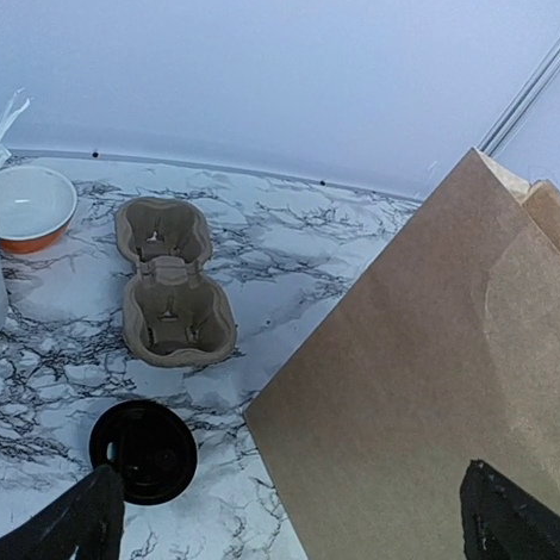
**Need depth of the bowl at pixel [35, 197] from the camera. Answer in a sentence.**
Its depth is about 15.2 inches.

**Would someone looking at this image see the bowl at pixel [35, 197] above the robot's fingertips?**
Yes.

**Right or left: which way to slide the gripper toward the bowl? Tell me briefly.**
Left, no doubt.

